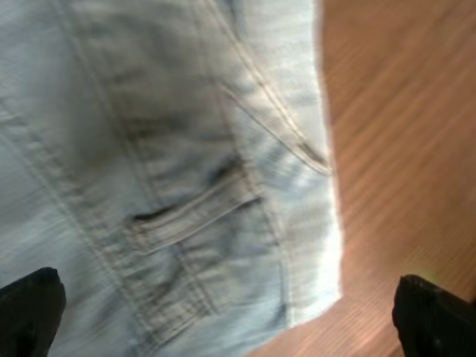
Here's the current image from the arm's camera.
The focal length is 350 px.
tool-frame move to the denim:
5.5 cm left, then 1.1 cm up, then 7.5 cm forward.
